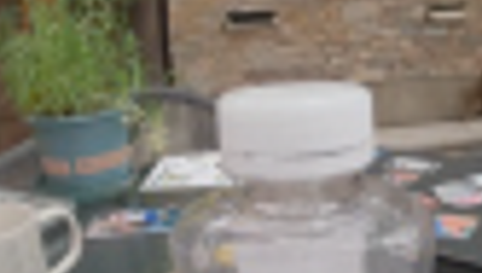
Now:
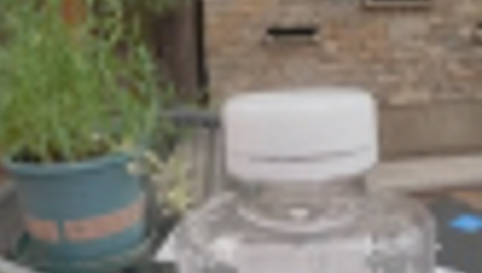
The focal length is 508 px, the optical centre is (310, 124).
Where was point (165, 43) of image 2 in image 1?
[131, 30]
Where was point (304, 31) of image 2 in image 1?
[263, 15]
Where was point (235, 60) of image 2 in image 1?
[197, 45]
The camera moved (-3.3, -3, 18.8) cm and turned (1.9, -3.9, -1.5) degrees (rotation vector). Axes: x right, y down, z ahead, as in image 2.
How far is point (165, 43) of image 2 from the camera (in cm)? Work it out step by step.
In image 1: (131, 30)
Lens distortion: too large to triangulate
Depth by eye ~ 301.7 cm
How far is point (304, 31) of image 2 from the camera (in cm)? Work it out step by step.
In image 1: (263, 15)
Lens distortion: small
Without the rotation = (263, 15) rotated by (-1.9, 3.9, 1.5) degrees = (301, 32)
Disparity in x = 301 - 304 = -3 px, too small to triangulate
Depth by eye ~ 319.8 cm
